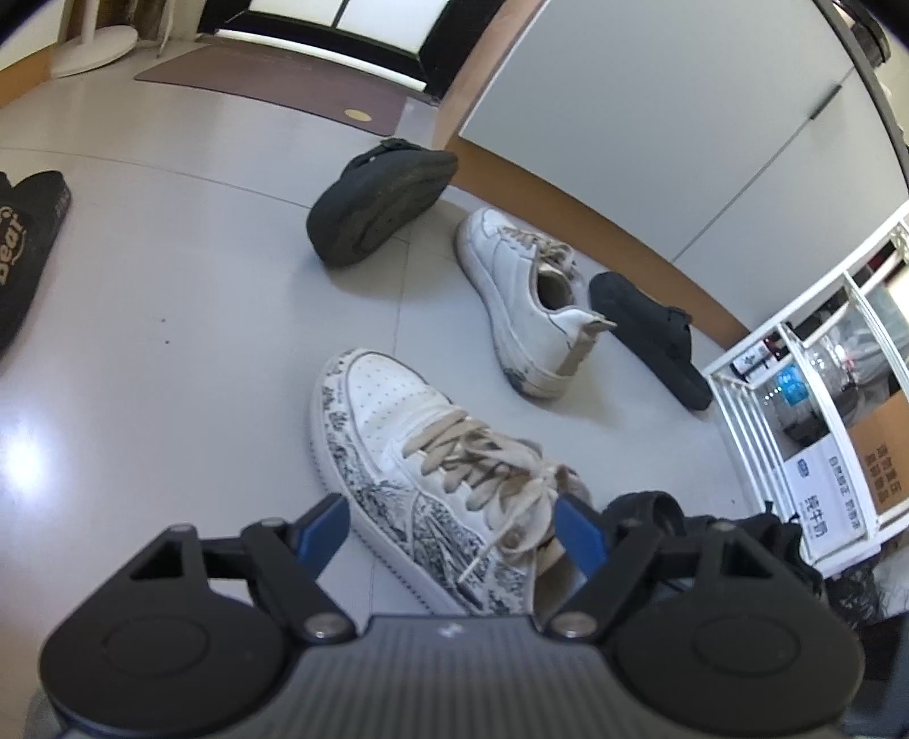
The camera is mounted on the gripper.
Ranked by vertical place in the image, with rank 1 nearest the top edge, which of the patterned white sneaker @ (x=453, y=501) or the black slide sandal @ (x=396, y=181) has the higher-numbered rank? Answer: The patterned white sneaker.
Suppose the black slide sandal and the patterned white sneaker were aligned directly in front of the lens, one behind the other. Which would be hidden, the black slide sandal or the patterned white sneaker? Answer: The black slide sandal.
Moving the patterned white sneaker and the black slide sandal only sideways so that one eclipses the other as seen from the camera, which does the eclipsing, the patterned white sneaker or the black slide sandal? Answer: The patterned white sneaker.
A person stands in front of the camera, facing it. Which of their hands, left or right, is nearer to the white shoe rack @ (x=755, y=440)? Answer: Left.
